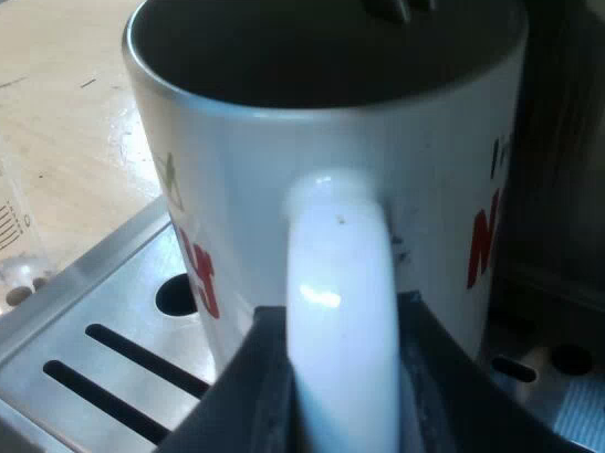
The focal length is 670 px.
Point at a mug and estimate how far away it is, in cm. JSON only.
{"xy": [329, 140], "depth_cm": 11.0}
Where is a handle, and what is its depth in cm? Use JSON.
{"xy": [342, 301], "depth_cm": 9.8}
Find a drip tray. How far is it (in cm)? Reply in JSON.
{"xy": [98, 365], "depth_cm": 19.5}
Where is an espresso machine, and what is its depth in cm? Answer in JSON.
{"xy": [577, 370], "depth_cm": 18.2}
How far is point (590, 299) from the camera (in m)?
0.198
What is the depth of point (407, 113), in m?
0.111
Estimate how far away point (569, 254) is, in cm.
19.4
